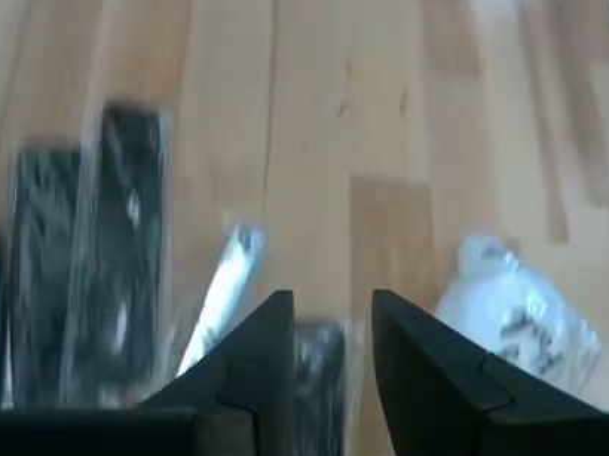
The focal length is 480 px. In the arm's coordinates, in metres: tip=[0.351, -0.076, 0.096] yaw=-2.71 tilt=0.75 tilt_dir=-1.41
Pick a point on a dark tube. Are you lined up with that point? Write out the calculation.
Dark tube: at (320, 388)
Where the gripper would land if it went straight down: (260, 356)
Error right in the picture ≈ 0.026 m
Error up in the picture ≈ -0.013 m
Picture right, in the arm's axes = (cos(yaw), sin(yaw)) = (cos(-2.71), sin(-2.71)) = (-0.908, -0.418)
Picture up, in the arm's axes = (-sin(yaw), cos(yaw)) = (0.418, -0.908)
Move = error right × picture right + error up × picture up = 0.026 × (-0.908, -0.418) + (-0.013) × (0.418, -0.908) = (-0.029, 0.001) m
Goal = tip + move = (0.351, -0.076) + (-0.029, 0.001) = (0.322, -0.075) m
Distance to move = √((-0.029)² + 0.001²) = 0.029 m
Lined up (within 0.02 m)? 0.029 ≥ 0.02, so no
